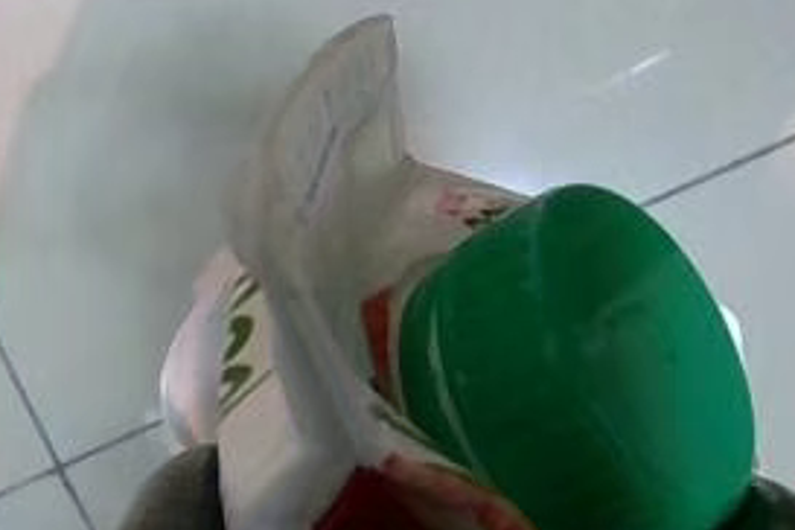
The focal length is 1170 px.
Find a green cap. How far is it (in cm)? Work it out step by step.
Position in the image: (569, 365)
Opposite edges: (463, 242), (718, 522)
Size in the image = √((718 − 463)² + (522 − 242)²) = 379 px
Real size ≈ 2.5 cm
Distance = focal length × real size ÷ size in the image = 1170 × 2.5 ÷ 379 = 7.7 cm
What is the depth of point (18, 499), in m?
0.654
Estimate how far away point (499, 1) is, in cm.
59.8
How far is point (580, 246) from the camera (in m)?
0.075
